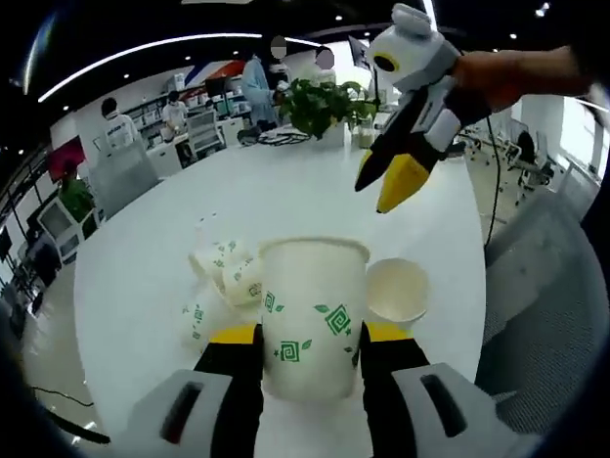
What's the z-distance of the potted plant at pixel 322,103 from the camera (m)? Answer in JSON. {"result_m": 0.64}
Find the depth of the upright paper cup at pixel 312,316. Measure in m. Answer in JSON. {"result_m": 0.09}
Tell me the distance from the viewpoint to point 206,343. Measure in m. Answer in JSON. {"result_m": 0.20}
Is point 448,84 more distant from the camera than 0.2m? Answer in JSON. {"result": false}
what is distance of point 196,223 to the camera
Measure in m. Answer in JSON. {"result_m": 0.47}
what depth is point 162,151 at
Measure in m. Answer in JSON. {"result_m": 2.03}
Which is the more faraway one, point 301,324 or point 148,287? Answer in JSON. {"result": "point 148,287"}
